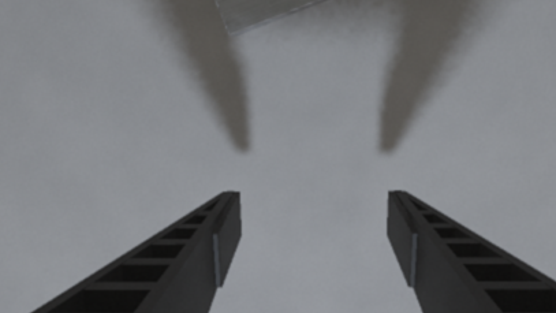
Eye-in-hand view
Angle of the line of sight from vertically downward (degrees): 16
